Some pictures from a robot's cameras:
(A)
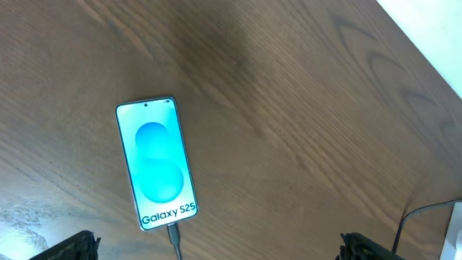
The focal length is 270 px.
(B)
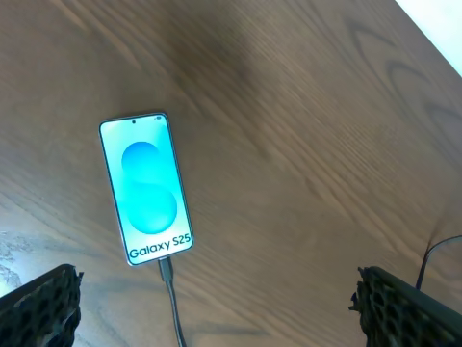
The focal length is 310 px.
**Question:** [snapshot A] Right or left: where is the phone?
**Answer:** left

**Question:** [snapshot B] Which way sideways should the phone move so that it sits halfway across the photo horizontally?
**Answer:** right

